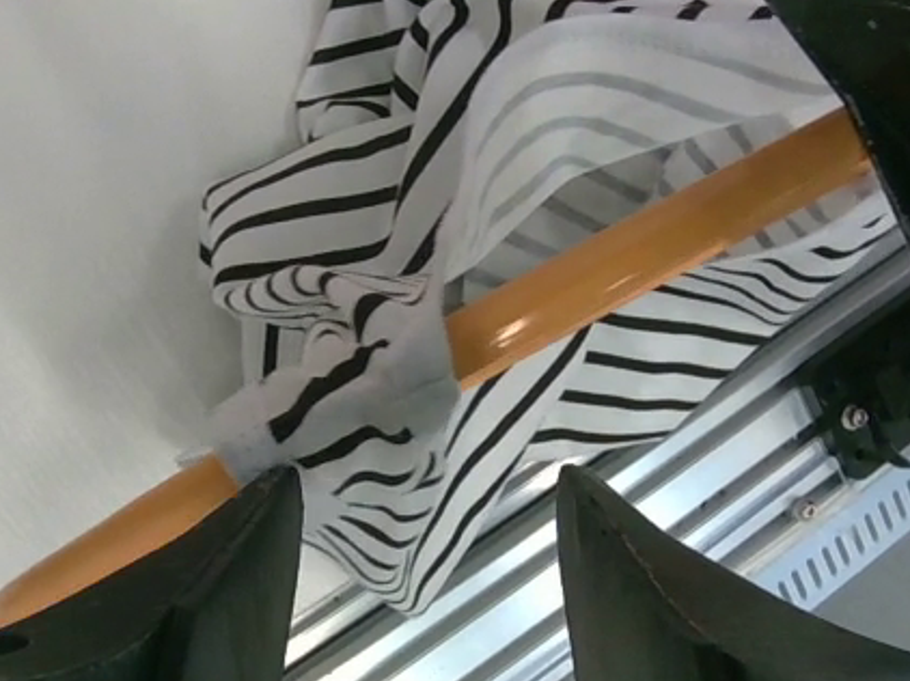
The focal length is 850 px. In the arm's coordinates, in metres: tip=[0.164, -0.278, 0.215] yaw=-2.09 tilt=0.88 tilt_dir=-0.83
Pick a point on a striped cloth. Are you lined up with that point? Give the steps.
Striped cloth: at (527, 65)
Spot straight below the gripper: (403, 475)
Gap right in the image ≈ 0.054 m
Gap up in the image ≈ 0.100 m
Image right, in the arm's axes = (cos(yaw), sin(yaw)) = (cos(-2.09), sin(-2.09)) = (-0.496, -0.868)
Image up, in the arm's axes = (-sin(yaw), cos(yaw)) = (0.868, -0.496)
Move = gap right × image right + gap up × image up = 0.054 × (-0.496, -0.868) + 0.100 × (0.868, -0.496) = (0.060, -0.096) m
New position = tip + move = (0.164, -0.278) + (0.060, -0.096) = (0.224, -0.374) m
Length of the move = √(0.060² + (-0.096)²) = 0.113 m
Lined up (within 0.02 m)? 0.113 ≥ 0.02, so no
